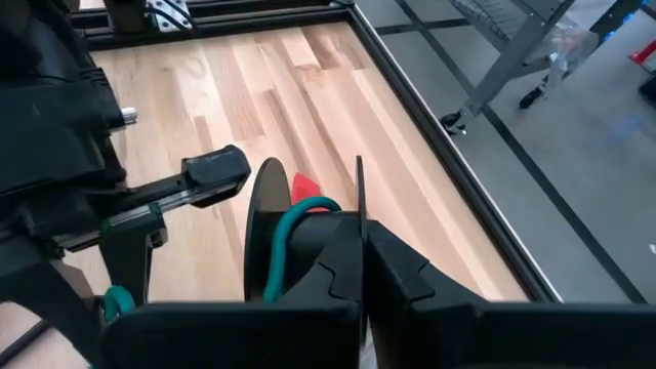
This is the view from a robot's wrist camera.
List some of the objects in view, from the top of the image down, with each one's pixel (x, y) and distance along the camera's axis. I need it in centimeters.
1. gray metal cart: [518, 29], 126.9 cm
2. red plastic part: [640, 57], 224.6 cm
3. red plastic part: [303, 188], 36.4 cm

